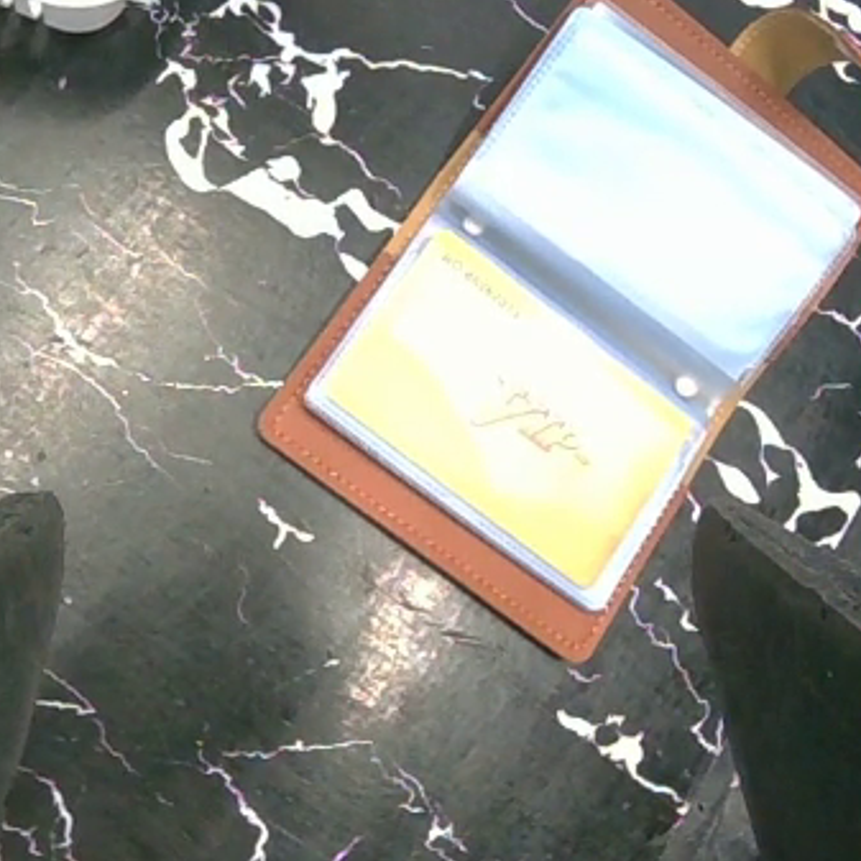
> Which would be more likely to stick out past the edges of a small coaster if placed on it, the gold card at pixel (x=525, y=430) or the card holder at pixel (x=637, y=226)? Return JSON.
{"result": "the card holder"}
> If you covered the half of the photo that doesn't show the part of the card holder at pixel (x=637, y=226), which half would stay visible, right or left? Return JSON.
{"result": "right"}
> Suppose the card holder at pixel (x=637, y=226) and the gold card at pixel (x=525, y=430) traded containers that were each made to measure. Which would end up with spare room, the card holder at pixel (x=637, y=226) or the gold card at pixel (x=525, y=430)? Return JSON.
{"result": "the gold card"}
